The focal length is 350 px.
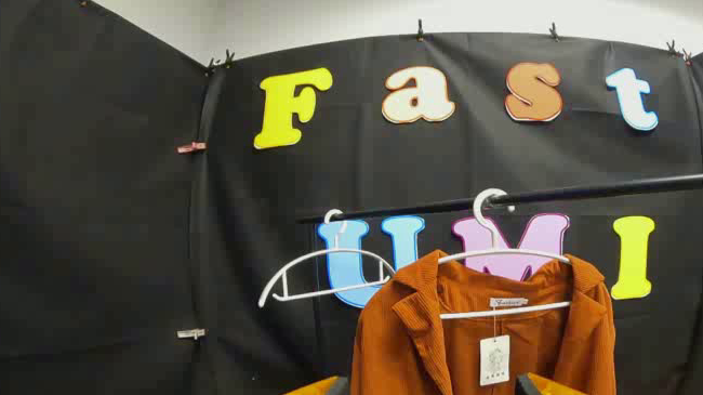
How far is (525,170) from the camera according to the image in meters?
0.96

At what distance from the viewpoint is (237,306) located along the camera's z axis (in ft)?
3.72

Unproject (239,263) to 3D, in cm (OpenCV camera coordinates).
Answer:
(-40.3, 25.0, 115.7)

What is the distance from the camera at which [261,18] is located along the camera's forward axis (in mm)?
1405

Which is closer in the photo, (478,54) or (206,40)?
(478,54)

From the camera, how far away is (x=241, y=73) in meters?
1.31

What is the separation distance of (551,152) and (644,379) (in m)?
0.98

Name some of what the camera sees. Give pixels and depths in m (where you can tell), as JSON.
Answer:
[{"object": "rust-orange jacket", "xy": [455, 389], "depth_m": 0.443}, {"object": "paper tag", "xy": [494, 360], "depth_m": 0.438}, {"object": "black rail", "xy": [574, 192]}, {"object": "white hanger", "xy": [496, 250]}]

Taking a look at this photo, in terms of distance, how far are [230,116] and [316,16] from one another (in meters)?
0.60

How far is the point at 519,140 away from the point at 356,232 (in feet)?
2.02

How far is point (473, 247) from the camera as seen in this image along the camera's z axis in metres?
0.98

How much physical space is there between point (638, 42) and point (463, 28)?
74.8 cm

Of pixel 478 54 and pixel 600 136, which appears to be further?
pixel 478 54

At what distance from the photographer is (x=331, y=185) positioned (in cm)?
112.6

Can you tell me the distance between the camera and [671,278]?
73.2 centimetres

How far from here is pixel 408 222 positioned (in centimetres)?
103.8

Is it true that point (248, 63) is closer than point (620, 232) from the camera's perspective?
No

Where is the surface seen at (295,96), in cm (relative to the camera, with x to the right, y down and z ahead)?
(-21.8, -41.5, 121.6)
